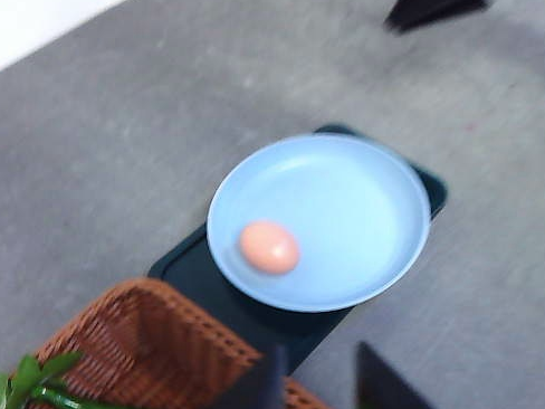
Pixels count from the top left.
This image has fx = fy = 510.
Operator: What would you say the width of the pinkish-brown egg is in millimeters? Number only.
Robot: 56
